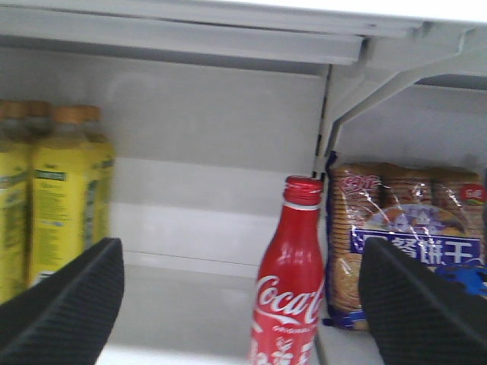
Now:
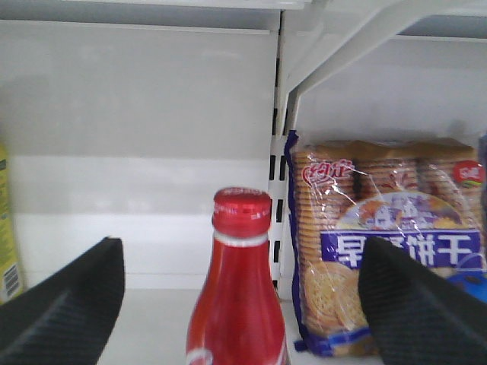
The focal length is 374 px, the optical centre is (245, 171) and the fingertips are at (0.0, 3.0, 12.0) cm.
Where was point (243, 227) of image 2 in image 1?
[303, 197]
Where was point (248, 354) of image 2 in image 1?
[299, 281]
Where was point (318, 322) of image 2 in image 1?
[343, 302]
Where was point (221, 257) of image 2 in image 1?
[287, 216]
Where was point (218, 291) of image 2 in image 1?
[284, 238]
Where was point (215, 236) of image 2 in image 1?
[284, 204]
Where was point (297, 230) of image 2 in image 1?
[331, 229]
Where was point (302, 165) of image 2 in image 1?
[339, 178]
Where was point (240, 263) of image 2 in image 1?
[299, 220]
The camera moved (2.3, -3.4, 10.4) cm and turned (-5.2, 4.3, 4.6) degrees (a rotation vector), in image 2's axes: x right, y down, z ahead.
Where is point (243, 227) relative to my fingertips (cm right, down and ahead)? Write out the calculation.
In image 1: (303, 197)
Lens distortion: small
Without the rotation = (303, 197) rotated by (5.2, -4.3, -4.6) degrees = (275, 159)
Shift in y = 159 - 227 = -68 px
Pixels from centre = 159 - 171 = -12 px
Depth = (focal length * move down - pixels from centre * move ahead) / shift = (374 * (-3.4) - (-12) * 10.4) / (-68) = (-1271.6 - (-124.8)) / (-68) = -1146.8 / (-68) = 16.9 cm
Right of the camera = (x - centre x) * depth / focal length = (243 - 245) * 16.9 / 374 = -0.1 cm
Down from the camera = (y - centre y) * depth / focal length = (227 - 171) * 16.9 / 374 = 2.5 cm
Offset = (right, down, depth) - fingertips = (-0.1, 2.5, 16.9) - (0.0, 3.0, 12.0) = (-0.1, -0.5, 4.9) cm
Between the fingers? no
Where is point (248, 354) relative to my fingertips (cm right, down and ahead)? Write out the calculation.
In image 1: (299, 281)
Lens distortion: small
Without the rotation = (299, 281) rotated by (5.2, -4.3, -4.6) degrees = (277, 241)
Shift in y = 241 - 354 = -113 px
Pixels from centre = 241 - 171 = 70 px
Depth = (focal length * move down - pixels from centre * move ahead) / shift = (374 * (-3.4) - 70 * 10.4) / (-113) = (-1271.6 - 728) / (-113) = -1999.6 / (-113) = 17.7 cm
Right of the camera = (x - centre x) * depth / focal length = (248 - 245) * 17.7 / 374 = 0.1 cm
Down from the camera = (y - centre y) * depth / focal length = (354 - 171) * 17.7 / 374 = 8.7 cm
Offset = (right, down, depth) - fingertips = (0.1, 8.7, 17.7) - (0.0, 3.0, 12.0) = (0.1, 5.7, 5.7) cm
Between the fingers? no
